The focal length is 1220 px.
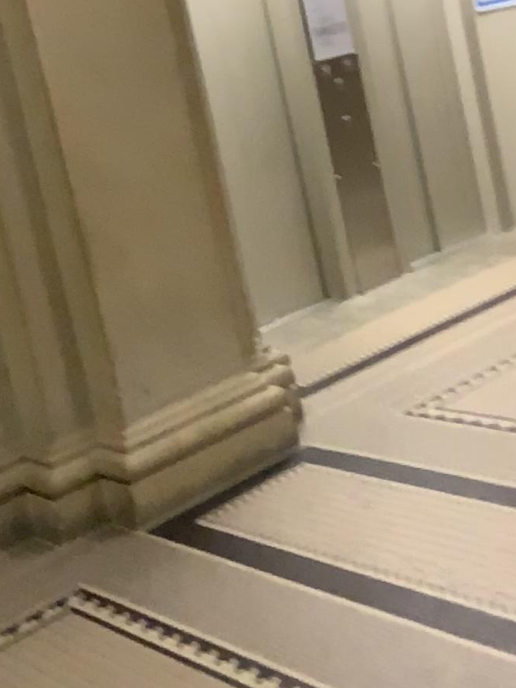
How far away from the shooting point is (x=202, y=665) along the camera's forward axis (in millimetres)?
3109

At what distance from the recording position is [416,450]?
4.15 meters

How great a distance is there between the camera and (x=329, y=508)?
3.85 m

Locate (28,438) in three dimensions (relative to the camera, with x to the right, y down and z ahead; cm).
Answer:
(-78, 32, 419)

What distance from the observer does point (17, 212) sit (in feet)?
13.0

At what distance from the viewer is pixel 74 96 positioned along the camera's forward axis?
3.86m

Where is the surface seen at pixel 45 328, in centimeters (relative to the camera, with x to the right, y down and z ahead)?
(-70, -5, 407)

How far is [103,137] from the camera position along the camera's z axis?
3.94 metres

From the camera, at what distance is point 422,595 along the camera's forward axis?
320cm

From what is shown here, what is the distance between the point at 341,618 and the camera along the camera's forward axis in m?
3.19

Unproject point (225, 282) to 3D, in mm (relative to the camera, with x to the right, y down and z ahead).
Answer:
(-116, -219, 4372)

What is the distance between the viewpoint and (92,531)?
4.09m
